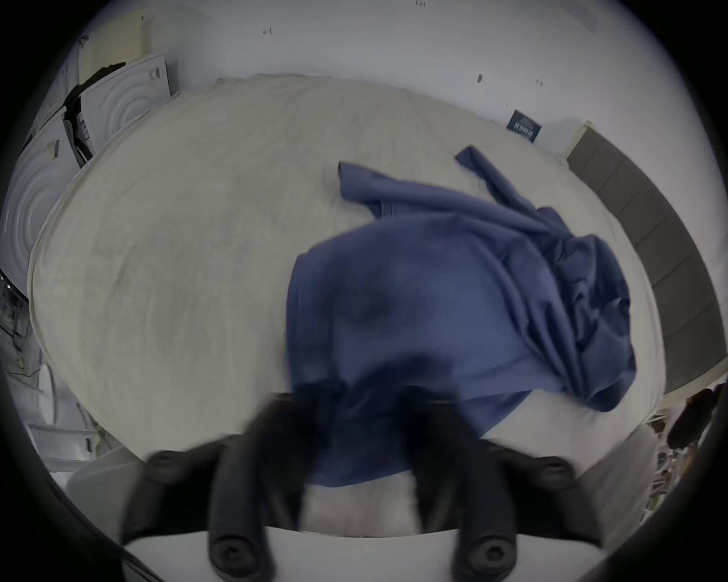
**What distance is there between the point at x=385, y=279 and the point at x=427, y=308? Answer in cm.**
approx 3.5 cm

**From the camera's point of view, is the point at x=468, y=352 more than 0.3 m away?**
No

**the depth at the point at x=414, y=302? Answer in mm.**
Estimated at 142 mm.

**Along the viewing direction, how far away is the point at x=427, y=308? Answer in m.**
Depth: 0.142 m.

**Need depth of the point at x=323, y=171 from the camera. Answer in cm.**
18.9 cm, roughly.

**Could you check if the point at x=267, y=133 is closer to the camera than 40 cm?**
Yes

